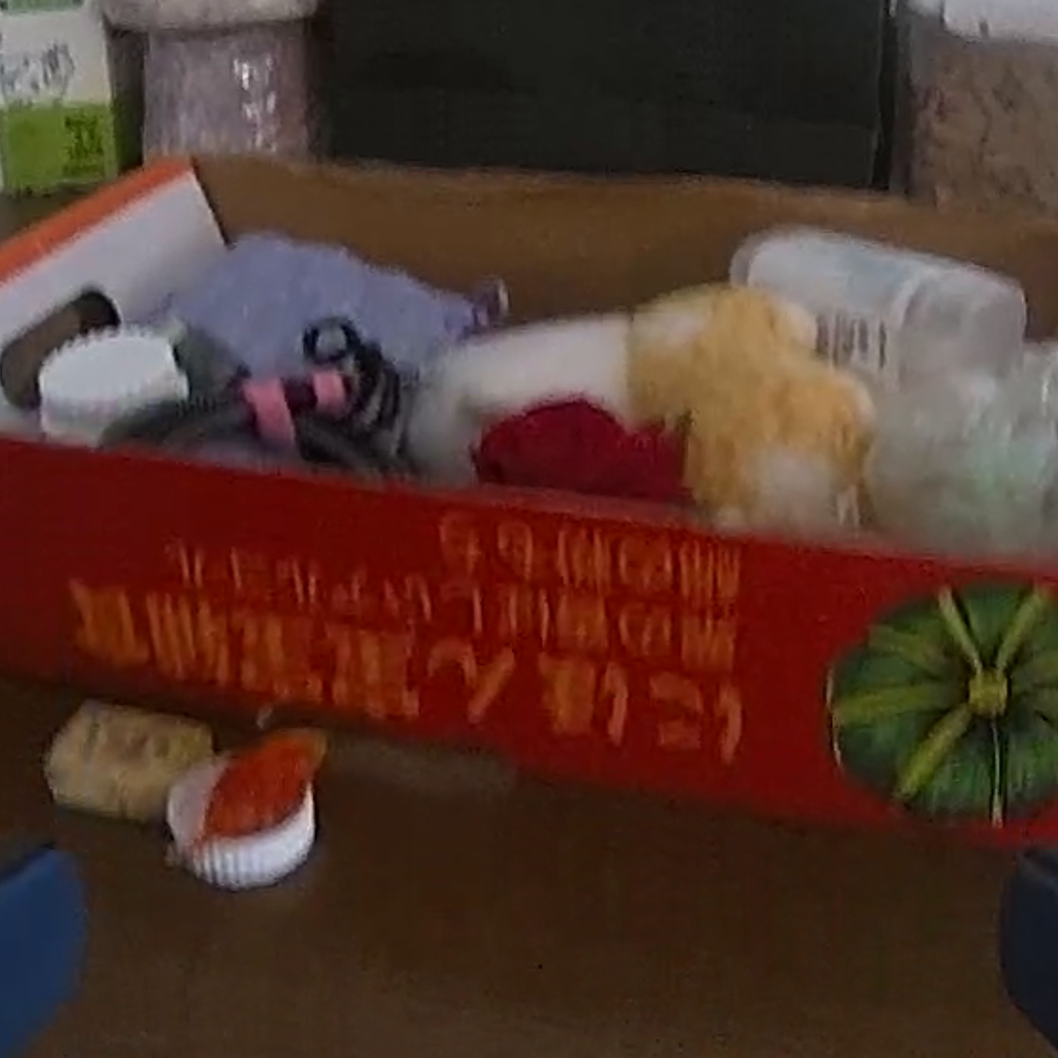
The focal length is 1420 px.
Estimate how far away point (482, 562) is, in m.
0.275
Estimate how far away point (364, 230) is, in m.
0.496
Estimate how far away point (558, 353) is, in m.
0.384
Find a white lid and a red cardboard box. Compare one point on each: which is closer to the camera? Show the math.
White lid: at (105, 378), depth: about 36.3 cm
Red cardboard box: at (611, 643), depth: about 27.7 cm
Compare the depths: 27.7 < 36.3
Answer: red cardboard box
